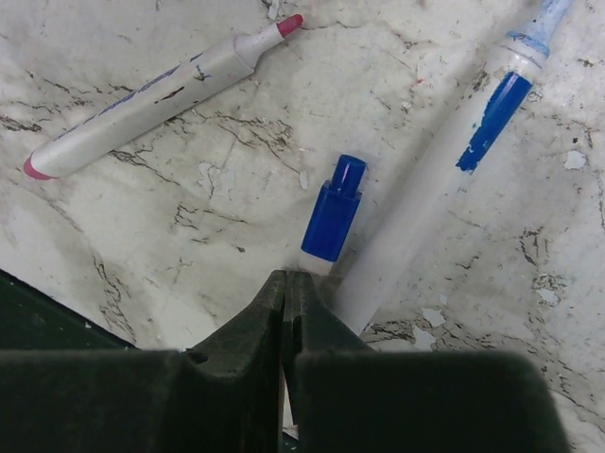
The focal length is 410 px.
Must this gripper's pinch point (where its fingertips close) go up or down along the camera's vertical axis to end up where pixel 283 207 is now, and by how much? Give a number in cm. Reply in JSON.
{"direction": "up", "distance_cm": 2.6}

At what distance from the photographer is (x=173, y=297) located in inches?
6.56

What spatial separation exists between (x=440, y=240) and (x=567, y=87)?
0.057 meters

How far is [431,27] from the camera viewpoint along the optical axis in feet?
0.382

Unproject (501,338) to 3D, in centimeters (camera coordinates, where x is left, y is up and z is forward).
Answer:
(-7.0, -4.0, 14.3)

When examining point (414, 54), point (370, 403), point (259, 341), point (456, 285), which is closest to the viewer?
point (370, 403)

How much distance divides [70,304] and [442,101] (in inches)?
6.70

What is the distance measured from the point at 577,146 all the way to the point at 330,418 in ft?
0.404

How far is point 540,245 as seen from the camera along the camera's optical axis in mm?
129

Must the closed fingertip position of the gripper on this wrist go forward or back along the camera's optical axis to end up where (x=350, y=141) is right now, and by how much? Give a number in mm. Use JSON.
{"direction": "back", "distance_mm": 18}

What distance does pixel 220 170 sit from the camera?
0.473 ft

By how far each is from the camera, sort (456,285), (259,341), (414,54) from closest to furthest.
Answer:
1. (259,341)
2. (414,54)
3. (456,285)

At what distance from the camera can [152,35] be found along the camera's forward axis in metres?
0.134

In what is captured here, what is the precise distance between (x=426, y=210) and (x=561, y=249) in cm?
4.8

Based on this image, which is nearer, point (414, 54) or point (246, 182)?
point (414, 54)

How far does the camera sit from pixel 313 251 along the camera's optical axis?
0.139 metres

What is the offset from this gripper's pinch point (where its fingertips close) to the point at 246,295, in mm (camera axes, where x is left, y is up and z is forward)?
(17, -8, 10)

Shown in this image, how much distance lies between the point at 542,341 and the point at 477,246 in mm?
42

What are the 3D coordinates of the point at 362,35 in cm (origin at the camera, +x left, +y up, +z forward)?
(-1.8, 5.7, 12.1)

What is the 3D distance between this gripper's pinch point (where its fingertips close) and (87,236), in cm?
8.5

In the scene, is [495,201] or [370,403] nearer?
[370,403]

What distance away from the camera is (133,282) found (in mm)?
168

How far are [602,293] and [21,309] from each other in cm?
23.3

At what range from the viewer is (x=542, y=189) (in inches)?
4.88

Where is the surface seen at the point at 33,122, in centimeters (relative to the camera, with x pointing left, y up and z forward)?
(10.0, 3.9, 15.4)

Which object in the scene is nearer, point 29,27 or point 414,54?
point 414,54

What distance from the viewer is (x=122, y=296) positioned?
0.564ft
